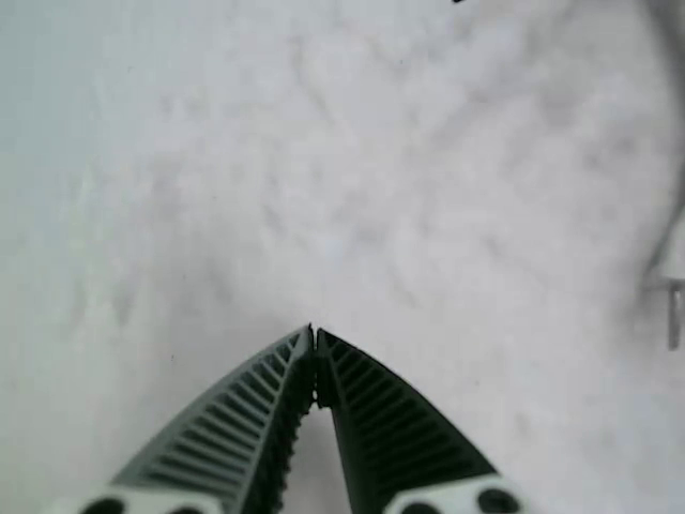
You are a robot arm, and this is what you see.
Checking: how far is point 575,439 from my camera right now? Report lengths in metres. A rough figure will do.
0.12 metres from the camera.
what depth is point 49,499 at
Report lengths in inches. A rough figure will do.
About 6 inches from the camera.
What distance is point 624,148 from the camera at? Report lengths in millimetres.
That's 120 millimetres.
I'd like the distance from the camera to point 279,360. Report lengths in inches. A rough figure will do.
Looks like 4 inches.
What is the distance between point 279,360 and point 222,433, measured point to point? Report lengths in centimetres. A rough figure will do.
I get 2 centimetres.
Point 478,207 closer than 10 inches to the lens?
yes
